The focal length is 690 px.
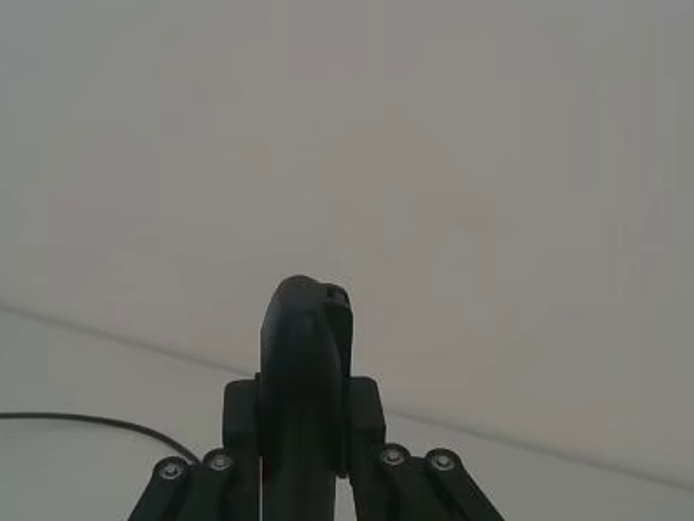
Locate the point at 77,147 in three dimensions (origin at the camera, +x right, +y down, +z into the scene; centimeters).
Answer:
(-24.5, -10.3, 60.6)

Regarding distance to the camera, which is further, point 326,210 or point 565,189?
point 326,210

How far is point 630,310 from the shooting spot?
0.48 meters

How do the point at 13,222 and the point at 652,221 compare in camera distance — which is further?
the point at 13,222

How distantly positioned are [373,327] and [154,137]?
24.2 cm

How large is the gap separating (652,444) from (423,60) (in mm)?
312

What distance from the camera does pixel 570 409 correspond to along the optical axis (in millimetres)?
516

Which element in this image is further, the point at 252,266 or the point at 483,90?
the point at 252,266

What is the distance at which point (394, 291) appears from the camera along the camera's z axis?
1.757ft

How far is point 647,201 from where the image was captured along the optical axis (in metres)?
0.45

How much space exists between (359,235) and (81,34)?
0.961 feet

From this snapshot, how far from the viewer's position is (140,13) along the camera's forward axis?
538 mm

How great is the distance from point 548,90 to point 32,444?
41.7 centimetres

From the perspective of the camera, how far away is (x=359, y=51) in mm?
485

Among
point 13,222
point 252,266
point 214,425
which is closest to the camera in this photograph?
point 214,425

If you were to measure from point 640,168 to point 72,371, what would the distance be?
17.97 inches

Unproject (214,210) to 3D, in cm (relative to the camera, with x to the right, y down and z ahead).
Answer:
(-11.2, -4.2, 57.2)

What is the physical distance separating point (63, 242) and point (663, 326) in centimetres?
51.9

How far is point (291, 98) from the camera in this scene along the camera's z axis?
514 millimetres

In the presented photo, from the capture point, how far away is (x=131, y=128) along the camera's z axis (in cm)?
57.7

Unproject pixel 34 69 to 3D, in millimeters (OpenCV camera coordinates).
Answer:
(-282, -173, 595)

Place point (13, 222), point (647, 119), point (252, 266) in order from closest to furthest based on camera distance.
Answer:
point (647, 119) < point (252, 266) < point (13, 222)

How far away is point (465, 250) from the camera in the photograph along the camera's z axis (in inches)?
19.86
